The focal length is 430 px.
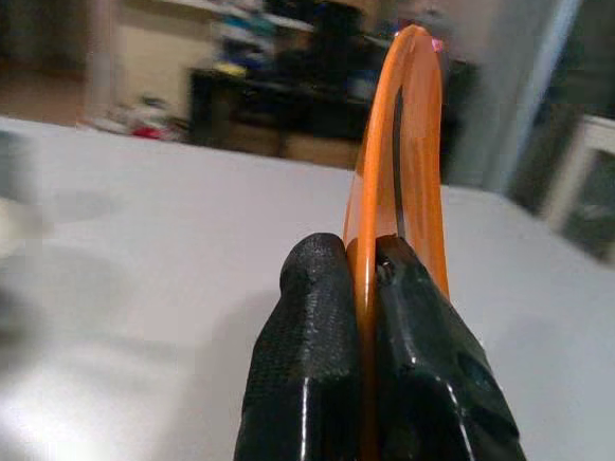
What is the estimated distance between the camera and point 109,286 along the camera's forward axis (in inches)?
14.10

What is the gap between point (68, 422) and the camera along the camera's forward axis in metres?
0.236

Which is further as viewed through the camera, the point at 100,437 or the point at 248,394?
the point at 100,437

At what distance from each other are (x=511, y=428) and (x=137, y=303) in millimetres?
326

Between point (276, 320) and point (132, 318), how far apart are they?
0.956ft

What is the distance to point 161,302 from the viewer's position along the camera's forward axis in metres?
0.349

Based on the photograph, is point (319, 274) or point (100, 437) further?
point (100, 437)

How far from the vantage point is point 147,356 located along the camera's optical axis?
0.952ft

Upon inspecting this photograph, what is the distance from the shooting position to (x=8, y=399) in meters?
0.244

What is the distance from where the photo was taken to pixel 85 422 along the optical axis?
238mm

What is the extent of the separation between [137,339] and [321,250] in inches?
10.53

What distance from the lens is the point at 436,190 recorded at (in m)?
0.215

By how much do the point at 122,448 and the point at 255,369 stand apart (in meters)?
0.210

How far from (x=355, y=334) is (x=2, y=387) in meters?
0.270

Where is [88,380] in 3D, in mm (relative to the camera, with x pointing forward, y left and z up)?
(265, 133, -91)

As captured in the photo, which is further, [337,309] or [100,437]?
[100,437]

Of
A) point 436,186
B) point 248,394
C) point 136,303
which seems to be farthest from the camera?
point 136,303

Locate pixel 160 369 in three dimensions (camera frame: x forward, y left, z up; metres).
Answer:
(0.282, 0.095, -0.090)

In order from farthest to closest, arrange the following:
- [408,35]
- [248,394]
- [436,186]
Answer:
[436,186], [408,35], [248,394]

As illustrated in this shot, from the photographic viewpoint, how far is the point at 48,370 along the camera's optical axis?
267 millimetres

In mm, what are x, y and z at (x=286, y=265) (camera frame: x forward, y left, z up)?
(79, 4, -6)

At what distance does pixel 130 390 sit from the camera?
0.263 m
